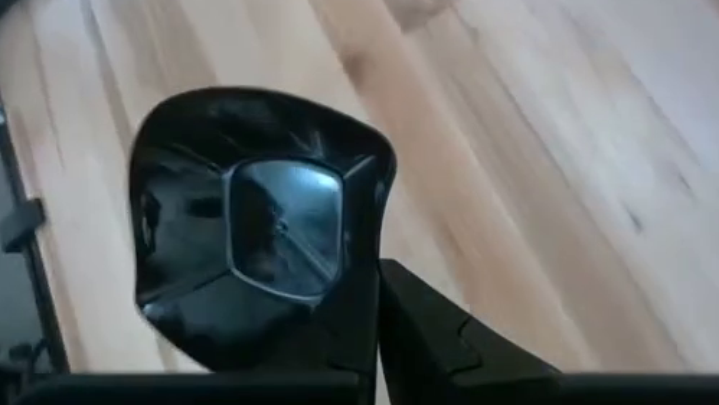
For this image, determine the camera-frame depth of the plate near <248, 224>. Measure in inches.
That's 5.3in.
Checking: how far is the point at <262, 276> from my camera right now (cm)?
The point at <262, 276> sits about 13.5cm away.
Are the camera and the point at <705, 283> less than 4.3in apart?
No.
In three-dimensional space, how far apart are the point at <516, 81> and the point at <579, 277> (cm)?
Just about 11.0cm.
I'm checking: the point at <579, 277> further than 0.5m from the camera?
No.
